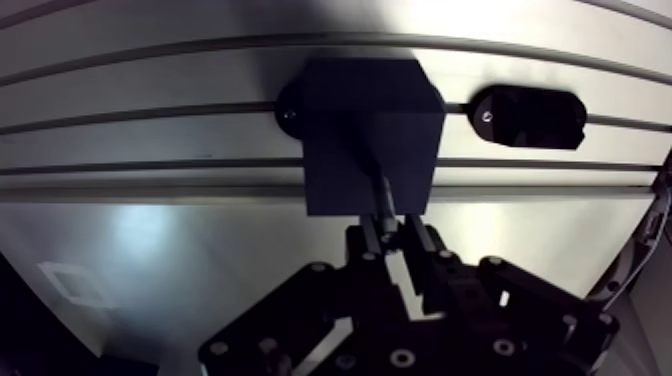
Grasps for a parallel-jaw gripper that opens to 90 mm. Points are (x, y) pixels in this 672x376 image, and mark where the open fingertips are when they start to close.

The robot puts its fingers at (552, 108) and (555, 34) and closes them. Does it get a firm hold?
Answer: No

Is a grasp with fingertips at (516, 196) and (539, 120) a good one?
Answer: No

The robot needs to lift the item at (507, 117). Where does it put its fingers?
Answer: [[515, 149], [536, 75]]

